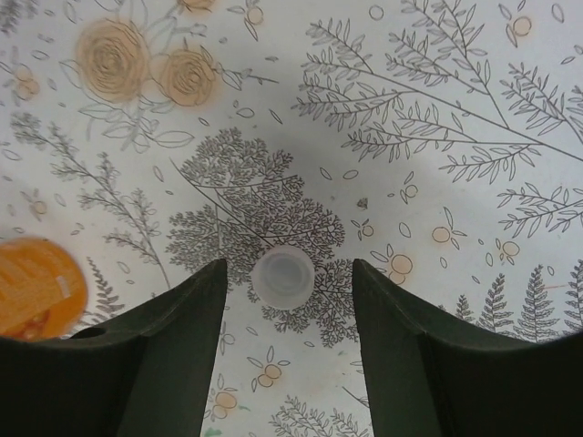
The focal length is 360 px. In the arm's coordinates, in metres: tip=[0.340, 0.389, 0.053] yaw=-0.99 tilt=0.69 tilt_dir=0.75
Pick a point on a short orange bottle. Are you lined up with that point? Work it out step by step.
Short orange bottle: pixel (43, 289)
Where the gripper would land if it went straight down: (299, 245)
Offset right in the image ≈ -0.128 m
Offset up in the image ≈ -0.020 m
Image right, in the arm's axes = (cos(yaw), sin(yaw)) = (cos(-0.99), sin(-0.99)) = (0.549, -0.836)
Image up, in the arm's axes = (-sin(yaw), cos(yaw)) = (0.836, 0.549)
Move = offset right × image right + offset up × image up = -0.128 × (0.549, -0.836) + (-0.020) × (0.836, 0.549) = (-0.087, 0.096) m
New position = tip + move = (0.340, 0.389) + (-0.087, 0.096) = (0.253, 0.485) m
Length of the move = √((-0.087)² + 0.096²) = 0.130 m
Lined up (within 0.02 m)? 0.130 ≥ 0.02, so no
